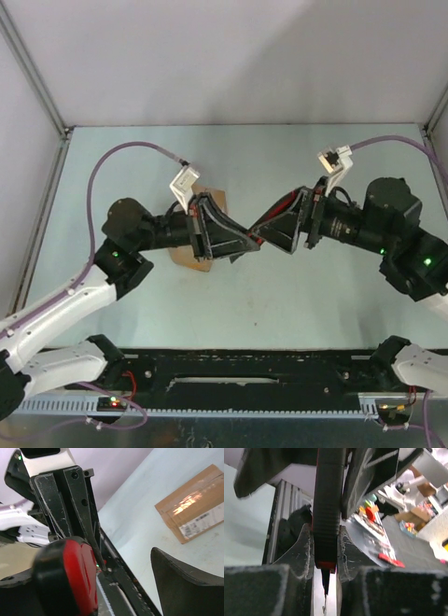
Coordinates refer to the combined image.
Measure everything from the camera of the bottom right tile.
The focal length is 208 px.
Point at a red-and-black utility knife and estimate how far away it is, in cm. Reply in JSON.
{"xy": [329, 484], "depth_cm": 12.0}
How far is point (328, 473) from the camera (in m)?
0.120
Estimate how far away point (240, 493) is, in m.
0.149
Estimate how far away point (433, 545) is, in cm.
408.1
